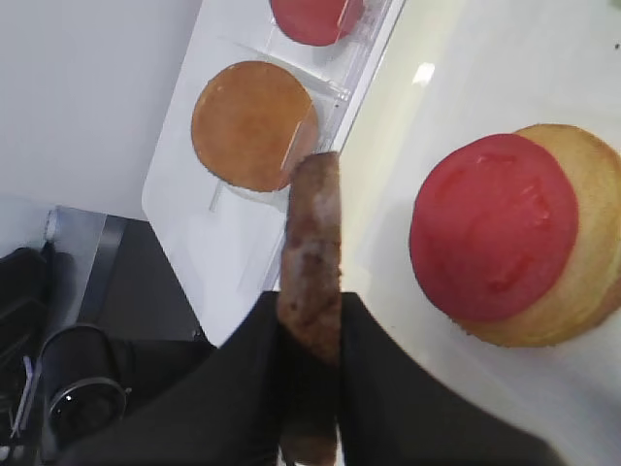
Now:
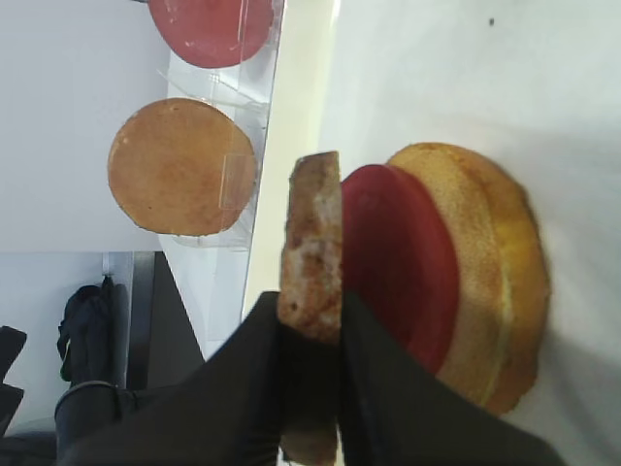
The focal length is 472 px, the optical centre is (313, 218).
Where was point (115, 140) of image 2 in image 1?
[208, 86]
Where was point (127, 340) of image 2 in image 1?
[77, 304]
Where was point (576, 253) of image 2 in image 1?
out of view
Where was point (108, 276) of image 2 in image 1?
[50, 241]
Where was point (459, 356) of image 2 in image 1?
[571, 277]
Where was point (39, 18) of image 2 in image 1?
out of view
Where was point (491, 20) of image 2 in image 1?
[616, 45]
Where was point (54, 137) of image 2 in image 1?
[59, 83]
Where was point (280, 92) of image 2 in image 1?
[382, 74]
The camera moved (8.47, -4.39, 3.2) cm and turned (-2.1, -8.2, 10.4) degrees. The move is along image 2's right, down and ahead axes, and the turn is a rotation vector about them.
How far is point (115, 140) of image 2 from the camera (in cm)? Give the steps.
Match in image 1: (208, 86)
Lens distortion: small
Corrected for the turn = (208, 86) rotated by (2.1, 8.2, -10.4) degrees = (253, 86)
Disparity in x = 253 - 115 = 138 px
Pixels from centre = 253 - 313 = -60 px
Depth = (focal length * move right - pixels from centre * move ahead) / disparity = (472 * 8.47 - (-60) * 3.2) / 138 = (3997.84 - (-192)) / 138 = 4189.84 / 138 = 30.4 cm
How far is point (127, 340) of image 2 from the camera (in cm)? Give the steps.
Match in image 1: (77, 304)
Lens distortion: small
Corrected for the turn = (77, 304) rotated by (2.1, 8.2, -10.4) degrees = (174, 315)
Disparity in x = 174 - 127 = 47 px
Pixels from centre = 174 - 313 = -139 px
Depth = (focal length * move right - pixels from centre * move ahead) / disparity = (472 * 8.47 - (-139) * 3.2) / 47 = (3997.84 - (-444.8)) / 47 = 4442.64 / 47 = 94.5 cm
